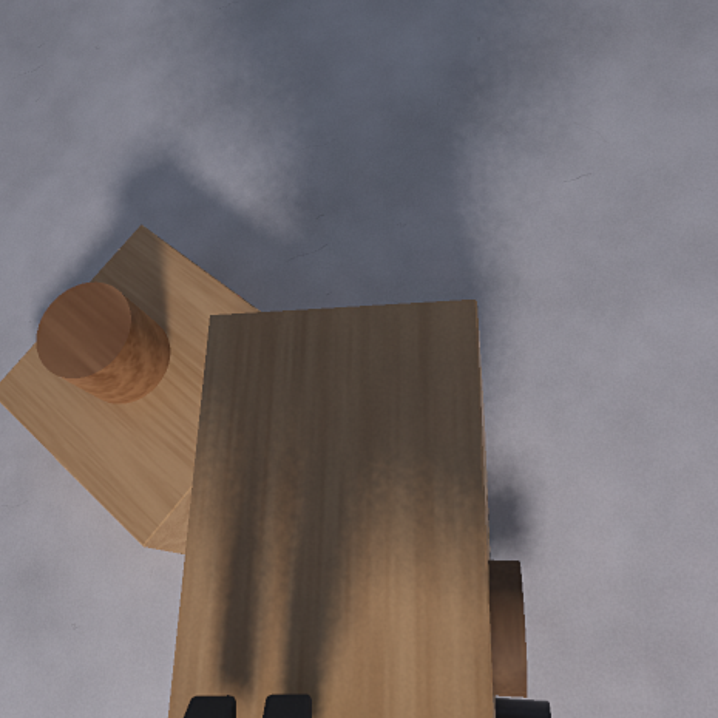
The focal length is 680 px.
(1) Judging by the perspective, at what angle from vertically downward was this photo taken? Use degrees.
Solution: Roughly 23 degrees
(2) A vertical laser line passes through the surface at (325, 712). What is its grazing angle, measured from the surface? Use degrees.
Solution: Roughly 90 degrees
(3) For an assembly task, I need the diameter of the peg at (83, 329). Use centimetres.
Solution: Roughly 3.4 centimeters
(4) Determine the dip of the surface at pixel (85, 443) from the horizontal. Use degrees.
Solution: Roughly 0 degrees
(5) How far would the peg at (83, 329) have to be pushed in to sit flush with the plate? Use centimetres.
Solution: Roughly 2.9 centimeters
